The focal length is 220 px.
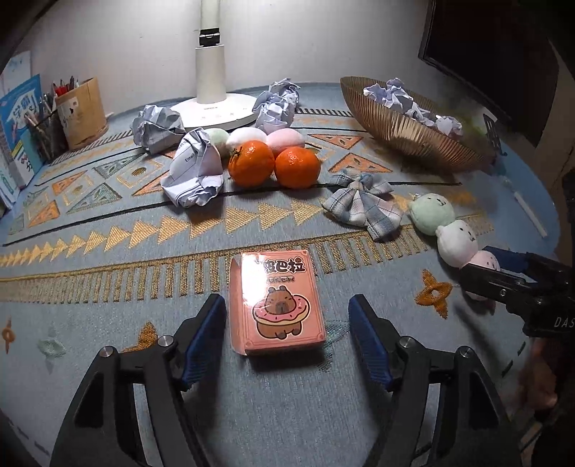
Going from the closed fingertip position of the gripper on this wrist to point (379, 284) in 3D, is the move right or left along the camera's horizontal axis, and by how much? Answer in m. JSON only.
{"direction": "right", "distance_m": 0.066}

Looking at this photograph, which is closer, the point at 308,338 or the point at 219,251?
the point at 308,338

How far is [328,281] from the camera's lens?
0.14m

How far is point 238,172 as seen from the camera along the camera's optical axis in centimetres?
16.7

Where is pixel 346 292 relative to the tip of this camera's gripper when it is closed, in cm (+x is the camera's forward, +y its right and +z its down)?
(0.5, 4.0, -0.1)

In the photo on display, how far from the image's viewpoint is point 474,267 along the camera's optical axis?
0.355 ft

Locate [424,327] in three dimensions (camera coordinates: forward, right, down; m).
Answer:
(0.121, 0.096, 0.060)

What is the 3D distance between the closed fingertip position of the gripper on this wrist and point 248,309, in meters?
0.03

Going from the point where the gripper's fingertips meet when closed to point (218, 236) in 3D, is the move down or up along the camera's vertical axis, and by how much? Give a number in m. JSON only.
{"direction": "up", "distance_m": 0.037}

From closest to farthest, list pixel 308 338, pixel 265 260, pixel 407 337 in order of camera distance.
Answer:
pixel 407 337
pixel 308 338
pixel 265 260

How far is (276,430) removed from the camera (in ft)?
0.27

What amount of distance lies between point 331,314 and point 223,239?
89 millimetres

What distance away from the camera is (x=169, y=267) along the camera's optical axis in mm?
135

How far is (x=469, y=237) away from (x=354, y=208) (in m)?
0.10

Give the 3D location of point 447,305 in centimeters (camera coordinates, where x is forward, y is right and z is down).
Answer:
(13.1, 12.6, 5.1)

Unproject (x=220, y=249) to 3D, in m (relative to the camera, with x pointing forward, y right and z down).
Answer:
(0.148, -0.045, 0.007)

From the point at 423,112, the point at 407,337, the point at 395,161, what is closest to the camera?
the point at 407,337

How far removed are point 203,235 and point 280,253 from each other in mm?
67

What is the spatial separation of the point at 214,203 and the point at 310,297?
0.375 feet

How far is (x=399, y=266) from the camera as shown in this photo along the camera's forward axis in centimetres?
15.1

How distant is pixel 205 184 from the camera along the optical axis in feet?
0.52

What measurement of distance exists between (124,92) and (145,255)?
38.8 cm

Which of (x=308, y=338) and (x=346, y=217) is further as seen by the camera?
(x=346, y=217)

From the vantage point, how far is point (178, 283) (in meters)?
0.13

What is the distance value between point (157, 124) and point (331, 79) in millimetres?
349

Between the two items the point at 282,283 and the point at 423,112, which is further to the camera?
the point at 423,112

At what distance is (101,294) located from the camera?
4.48 inches
